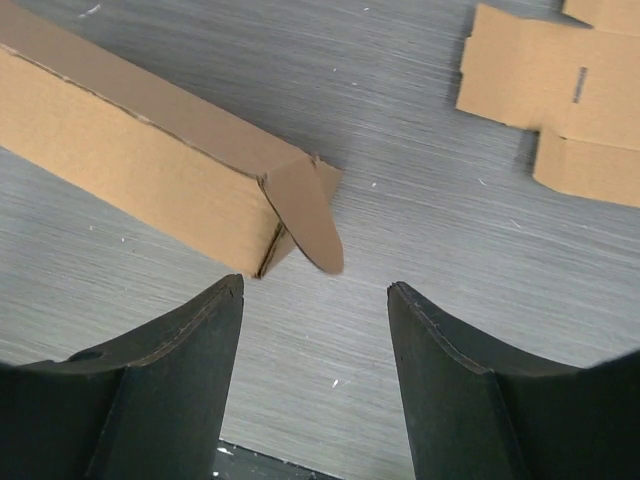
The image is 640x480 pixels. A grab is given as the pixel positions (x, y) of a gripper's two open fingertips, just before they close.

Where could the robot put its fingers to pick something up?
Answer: [[267, 233], [320, 198]]

